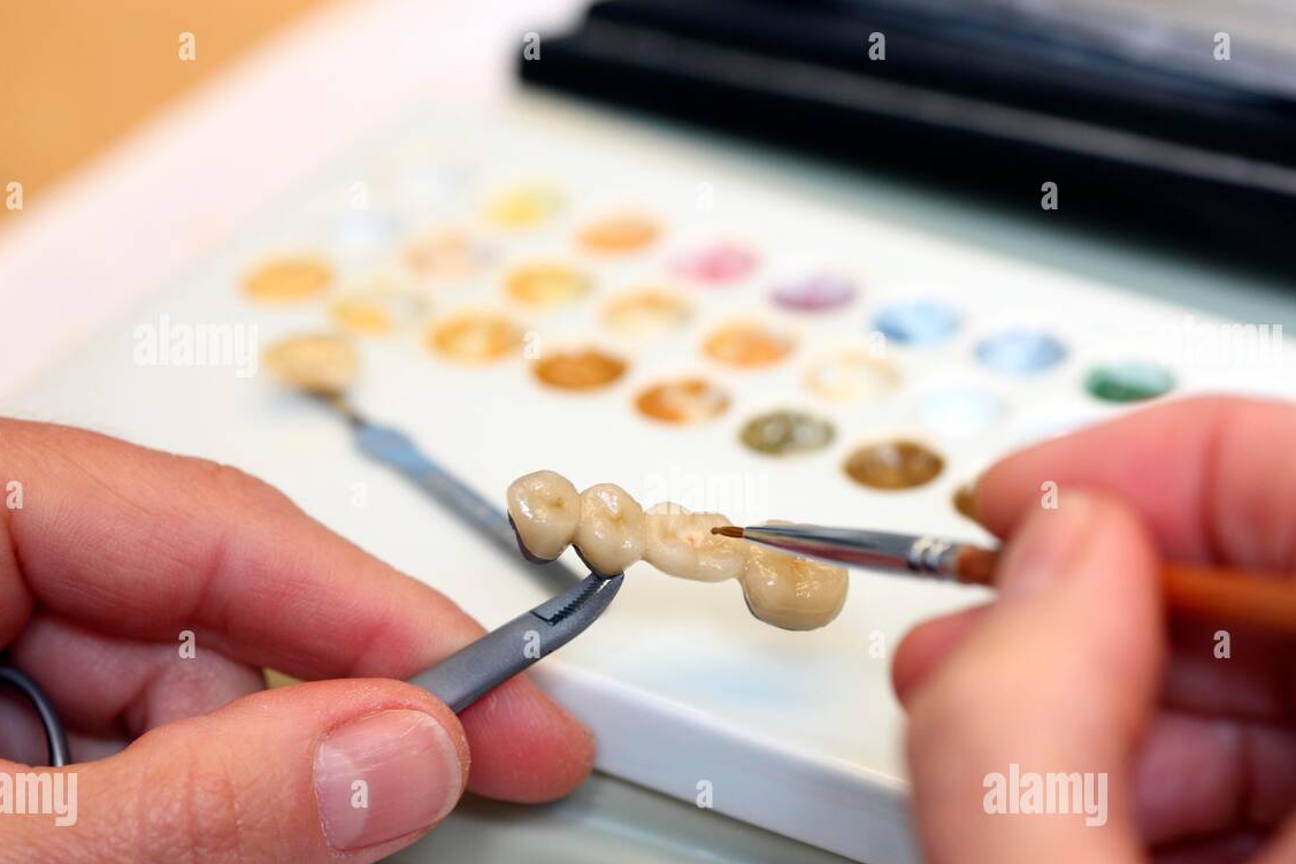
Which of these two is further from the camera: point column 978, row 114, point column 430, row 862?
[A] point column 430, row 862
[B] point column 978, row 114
[B] point column 978, row 114
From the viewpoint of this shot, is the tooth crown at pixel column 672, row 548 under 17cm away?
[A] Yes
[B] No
[B] No
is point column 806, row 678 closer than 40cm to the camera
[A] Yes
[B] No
[A] Yes
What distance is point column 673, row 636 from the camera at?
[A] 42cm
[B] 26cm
[B] 26cm
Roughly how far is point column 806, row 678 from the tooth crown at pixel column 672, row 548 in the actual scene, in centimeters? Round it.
2cm.
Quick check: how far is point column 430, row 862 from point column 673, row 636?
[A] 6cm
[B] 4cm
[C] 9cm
[B] 4cm
